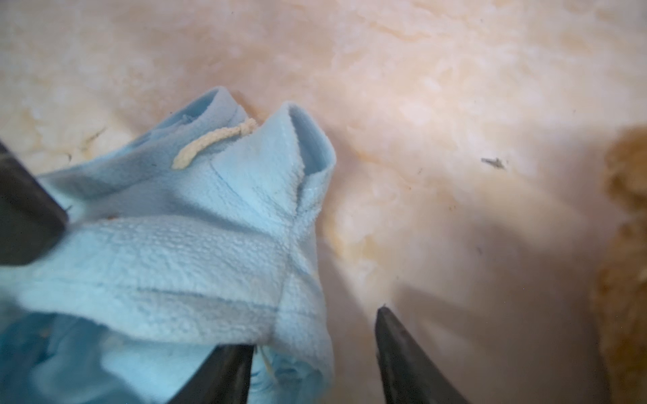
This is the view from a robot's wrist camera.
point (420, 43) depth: 0.201 m.
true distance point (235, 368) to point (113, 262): 0.051 m.
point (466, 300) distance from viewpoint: 0.116 m.
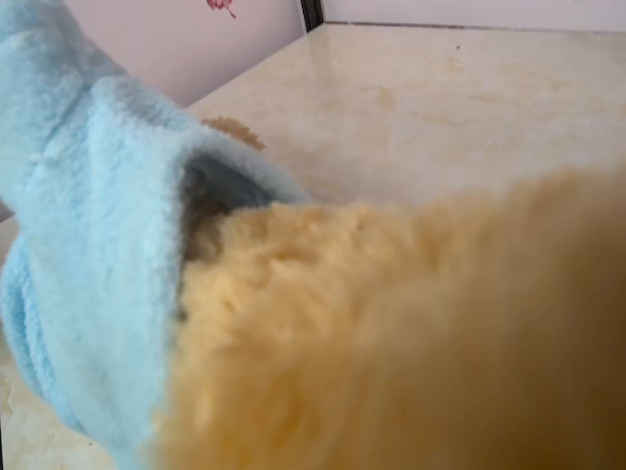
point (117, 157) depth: 0.074 m.
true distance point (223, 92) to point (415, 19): 0.349 m.
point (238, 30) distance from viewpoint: 0.710 m.
